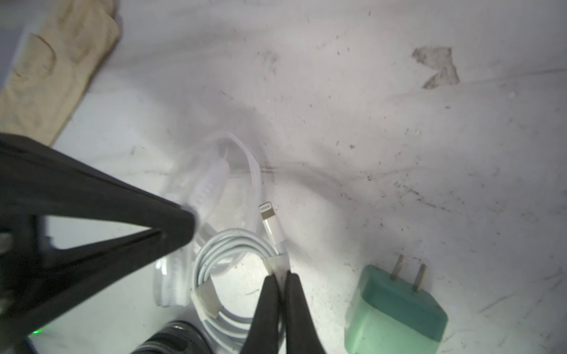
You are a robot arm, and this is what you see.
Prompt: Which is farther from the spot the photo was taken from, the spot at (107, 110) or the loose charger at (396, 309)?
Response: spot at (107, 110)

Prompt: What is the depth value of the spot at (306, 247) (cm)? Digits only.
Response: 15.1

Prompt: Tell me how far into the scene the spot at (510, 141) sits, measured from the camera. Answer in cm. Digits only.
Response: 12.0

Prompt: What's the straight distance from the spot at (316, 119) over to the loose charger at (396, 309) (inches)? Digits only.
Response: 4.9

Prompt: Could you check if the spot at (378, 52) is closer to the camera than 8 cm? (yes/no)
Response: No.

